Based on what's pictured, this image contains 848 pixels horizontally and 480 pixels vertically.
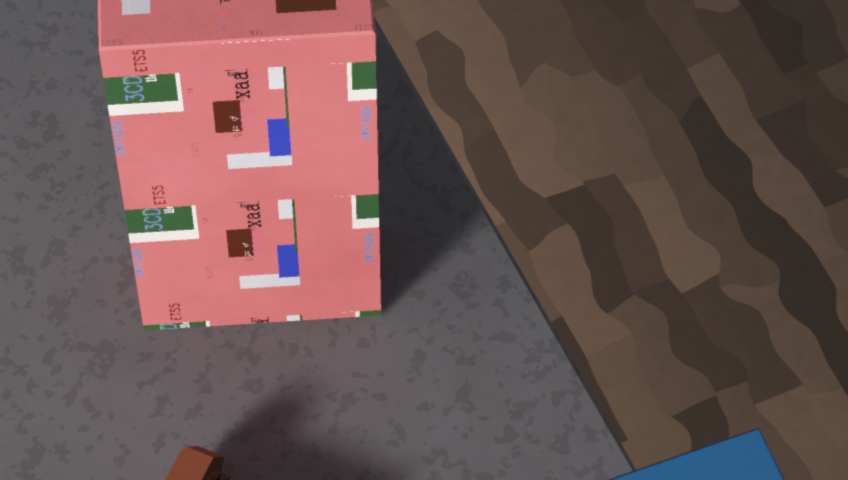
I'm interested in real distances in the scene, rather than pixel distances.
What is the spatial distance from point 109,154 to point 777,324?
2.933 ft

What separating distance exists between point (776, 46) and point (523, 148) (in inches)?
7.55

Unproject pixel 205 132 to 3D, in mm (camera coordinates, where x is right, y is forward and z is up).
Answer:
(-70, 965, 34)

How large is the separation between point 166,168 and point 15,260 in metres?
0.129

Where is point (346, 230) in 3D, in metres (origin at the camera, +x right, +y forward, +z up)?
(-0.026, 1.024, 0.003)

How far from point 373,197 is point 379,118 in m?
0.118

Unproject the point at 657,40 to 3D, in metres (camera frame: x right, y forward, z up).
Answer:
(0.159, 2.045, 0.136)

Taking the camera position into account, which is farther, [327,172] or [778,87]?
[778,87]

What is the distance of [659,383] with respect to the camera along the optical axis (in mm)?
1911

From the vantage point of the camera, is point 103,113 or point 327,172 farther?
point 103,113

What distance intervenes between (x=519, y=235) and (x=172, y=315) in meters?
0.914

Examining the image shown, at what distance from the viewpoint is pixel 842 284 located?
1.948 m

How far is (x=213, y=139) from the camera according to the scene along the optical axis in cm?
96.9

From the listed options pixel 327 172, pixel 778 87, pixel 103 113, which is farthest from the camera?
pixel 778 87

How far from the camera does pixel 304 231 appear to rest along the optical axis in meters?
1.023

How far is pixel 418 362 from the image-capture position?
1068 millimetres

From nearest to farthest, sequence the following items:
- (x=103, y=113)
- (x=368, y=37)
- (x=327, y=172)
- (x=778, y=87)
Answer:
(x=368, y=37) < (x=327, y=172) < (x=103, y=113) < (x=778, y=87)

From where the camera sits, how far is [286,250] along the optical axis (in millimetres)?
1033

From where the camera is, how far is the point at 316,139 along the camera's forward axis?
0.974m

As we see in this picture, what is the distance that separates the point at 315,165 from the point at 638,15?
1092 millimetres

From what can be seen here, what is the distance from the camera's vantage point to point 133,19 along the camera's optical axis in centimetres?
92.6

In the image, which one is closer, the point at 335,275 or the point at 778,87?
the point at 335,275

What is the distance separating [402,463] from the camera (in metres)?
1.048
